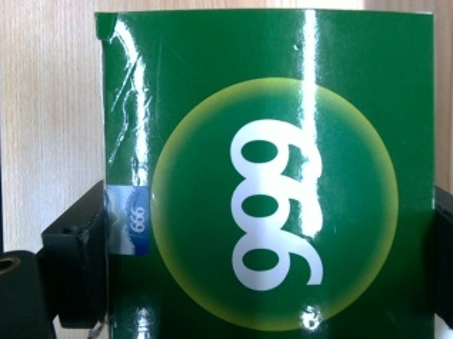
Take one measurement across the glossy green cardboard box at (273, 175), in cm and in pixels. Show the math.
Real size ≈ 7.6 cm
Opposite edges: (107, 175), (432, 175)
Size in pixels = 432 - 107 = 325 px
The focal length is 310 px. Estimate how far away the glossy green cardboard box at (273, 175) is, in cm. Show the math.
Depth = focal length * real size / size in pixels = 310 * 7.6 / 325 = 7.2 cm
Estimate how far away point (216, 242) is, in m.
0.071
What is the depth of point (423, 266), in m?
0.074
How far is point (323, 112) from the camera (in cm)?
7.0
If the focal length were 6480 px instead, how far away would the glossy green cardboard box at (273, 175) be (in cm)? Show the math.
Depth = focal length * real size / size in pixels = 6480 * 7.6 / 325 = 151.5 cm
